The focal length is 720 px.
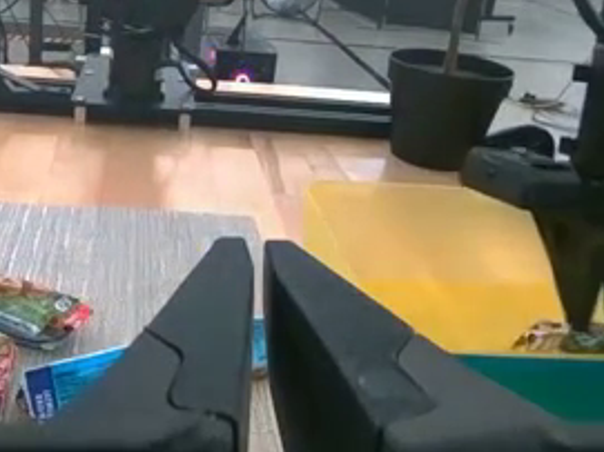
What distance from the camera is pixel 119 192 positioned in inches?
22.39

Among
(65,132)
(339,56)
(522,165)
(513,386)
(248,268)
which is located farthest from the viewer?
(339,56)

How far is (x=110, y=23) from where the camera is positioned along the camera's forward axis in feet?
2.301

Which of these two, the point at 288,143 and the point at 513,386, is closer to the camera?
the point at 513,386

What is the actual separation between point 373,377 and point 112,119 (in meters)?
0.689

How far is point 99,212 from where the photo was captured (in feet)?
1.734

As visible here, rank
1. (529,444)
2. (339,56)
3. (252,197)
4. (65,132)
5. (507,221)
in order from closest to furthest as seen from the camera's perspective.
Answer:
1. (529,444)
2. (507,221)
3. (252,197)
4. (65,132)
5. (339,56)

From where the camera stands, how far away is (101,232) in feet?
1.639

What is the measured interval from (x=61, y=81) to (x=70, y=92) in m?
0.048

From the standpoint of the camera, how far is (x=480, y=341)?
455 millimetres

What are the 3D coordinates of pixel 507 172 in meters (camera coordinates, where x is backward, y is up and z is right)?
(-0.378, 0.028, 0.100)

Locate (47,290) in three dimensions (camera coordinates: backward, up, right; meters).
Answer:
(-0.381, -0.035, -0.138)

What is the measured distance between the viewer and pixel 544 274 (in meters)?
0.537

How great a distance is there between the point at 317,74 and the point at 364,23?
1.434 m

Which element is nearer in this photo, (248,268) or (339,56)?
(248,268)

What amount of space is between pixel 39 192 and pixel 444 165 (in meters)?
0.391

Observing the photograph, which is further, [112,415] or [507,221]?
[507,221]

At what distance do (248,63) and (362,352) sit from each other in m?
2.848

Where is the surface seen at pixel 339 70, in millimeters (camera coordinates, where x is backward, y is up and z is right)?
(-4051, 876, 201)

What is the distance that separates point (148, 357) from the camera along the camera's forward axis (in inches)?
2.71

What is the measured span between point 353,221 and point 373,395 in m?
0.418

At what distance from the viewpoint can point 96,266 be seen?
45.7 centimetres

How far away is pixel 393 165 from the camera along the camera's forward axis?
72.1 centimetres
